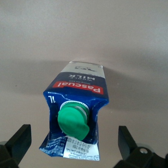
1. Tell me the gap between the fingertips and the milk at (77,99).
0.043 m
